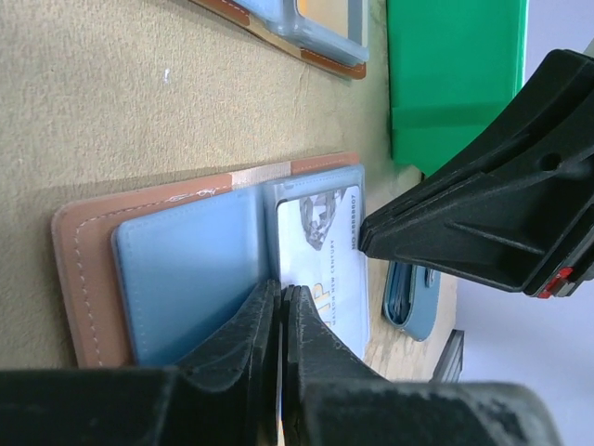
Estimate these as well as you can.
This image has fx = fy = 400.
What distance separates the point at (6, 98) from the camera? Roughly is fine.
=> 3 inches
The point at (521, 22) farther than the point at (187, 110) by? Roughly is fine.
=> 4 inches
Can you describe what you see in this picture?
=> My black gripper is close to a brown, stitched item with a blue inside and a white card-like piece, on a tan surface with a green object nearby.
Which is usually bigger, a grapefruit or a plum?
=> A grapefruit
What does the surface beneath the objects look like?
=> Tan and finely textured
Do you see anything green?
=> Yes, there is a green object near the top right.
From where the camera stands, is the point at (229, 111) or the point at (497, 310) closer?
=> the point at (229, 111)
